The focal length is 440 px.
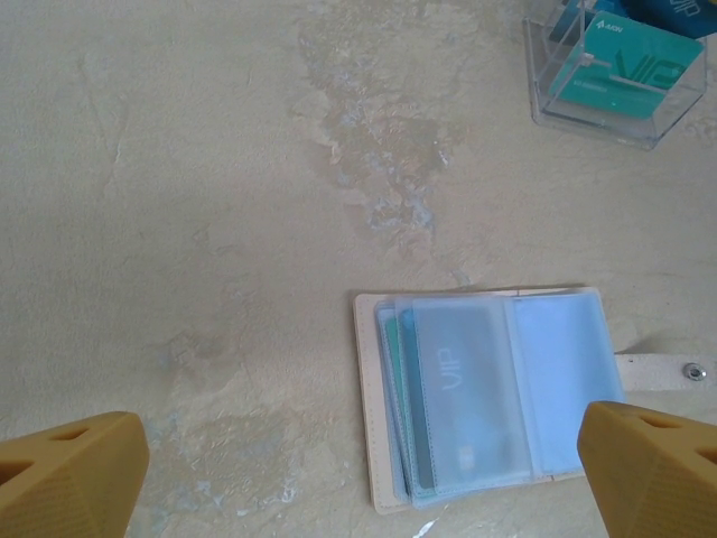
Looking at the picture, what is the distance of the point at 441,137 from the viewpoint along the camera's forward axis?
0.280m

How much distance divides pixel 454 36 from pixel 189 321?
261 mm

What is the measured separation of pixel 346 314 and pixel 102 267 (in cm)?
12.0

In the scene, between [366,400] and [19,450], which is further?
[366,400]

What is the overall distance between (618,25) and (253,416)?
31.8 centimetres

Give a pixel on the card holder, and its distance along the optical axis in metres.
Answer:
(366, 381), 0.218 metres

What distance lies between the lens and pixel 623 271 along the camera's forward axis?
289mm

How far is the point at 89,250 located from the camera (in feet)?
0.673

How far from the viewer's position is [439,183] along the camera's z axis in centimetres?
27.0

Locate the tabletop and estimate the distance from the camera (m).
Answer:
(168, 168), 0.226 m

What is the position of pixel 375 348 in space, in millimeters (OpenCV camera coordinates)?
(11, 42, 225)

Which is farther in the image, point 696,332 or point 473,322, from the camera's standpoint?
point 696,332

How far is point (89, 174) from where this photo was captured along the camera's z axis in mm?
215

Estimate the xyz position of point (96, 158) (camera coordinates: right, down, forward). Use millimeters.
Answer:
(-129, -54, 218)

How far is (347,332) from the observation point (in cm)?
22.8

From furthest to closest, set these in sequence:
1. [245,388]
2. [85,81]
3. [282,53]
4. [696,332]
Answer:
[696,332]
[282,53]
[85,81]
[245,388]

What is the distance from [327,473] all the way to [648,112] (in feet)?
1.099

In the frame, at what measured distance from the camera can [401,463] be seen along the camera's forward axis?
208 mm

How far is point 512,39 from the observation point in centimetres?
32.4
